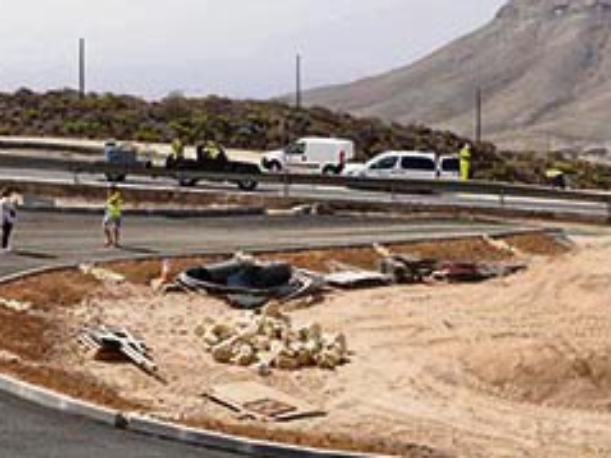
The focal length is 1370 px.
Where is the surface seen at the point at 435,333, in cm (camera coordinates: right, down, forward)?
(231, 190, 2541)

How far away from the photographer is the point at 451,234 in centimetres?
3820

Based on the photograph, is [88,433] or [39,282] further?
[39,282]

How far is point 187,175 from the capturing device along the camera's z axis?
42.9 meters

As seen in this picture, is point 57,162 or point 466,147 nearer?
point 57,162

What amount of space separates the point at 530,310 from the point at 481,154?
51.1 m

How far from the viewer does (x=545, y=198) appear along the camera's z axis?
47427 millimetres

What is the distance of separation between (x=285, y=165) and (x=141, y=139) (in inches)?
893

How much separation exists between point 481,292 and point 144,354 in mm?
10756

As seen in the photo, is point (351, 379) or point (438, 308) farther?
point (438, 308)

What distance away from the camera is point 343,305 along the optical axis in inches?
1122

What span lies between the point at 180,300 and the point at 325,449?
11.7 m

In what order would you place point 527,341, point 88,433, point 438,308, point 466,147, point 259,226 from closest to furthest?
1. point 88,433
2. point 527,341
3. point 438,308
4. point 259,226
5. point 466,147

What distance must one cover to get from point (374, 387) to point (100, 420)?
579 cm

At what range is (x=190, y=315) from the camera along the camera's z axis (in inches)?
1034

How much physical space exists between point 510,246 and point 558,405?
649 inches

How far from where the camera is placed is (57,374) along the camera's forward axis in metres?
19.4

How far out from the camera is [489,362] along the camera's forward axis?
22.7 meters

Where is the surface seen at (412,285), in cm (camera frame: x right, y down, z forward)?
(236, 126, 3148)

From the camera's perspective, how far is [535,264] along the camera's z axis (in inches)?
1356

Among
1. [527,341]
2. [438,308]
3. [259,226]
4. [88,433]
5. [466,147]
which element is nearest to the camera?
[88,433]

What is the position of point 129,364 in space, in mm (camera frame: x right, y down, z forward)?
(-2800, 2164, 21679)

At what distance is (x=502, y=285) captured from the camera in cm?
3183
